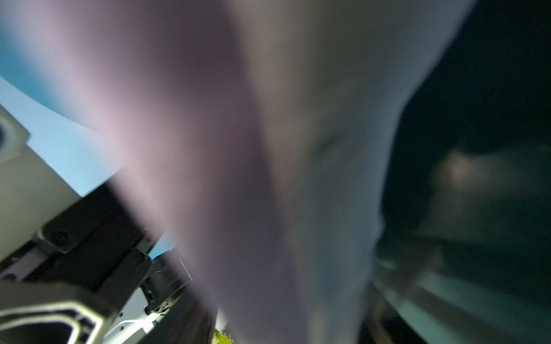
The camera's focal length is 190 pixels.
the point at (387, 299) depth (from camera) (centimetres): 7.4
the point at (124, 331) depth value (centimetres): 36.5
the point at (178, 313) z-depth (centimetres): 7.2
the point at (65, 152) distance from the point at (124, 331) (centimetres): 43.5
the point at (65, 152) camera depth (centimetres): 49.9
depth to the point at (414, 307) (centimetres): 10.1
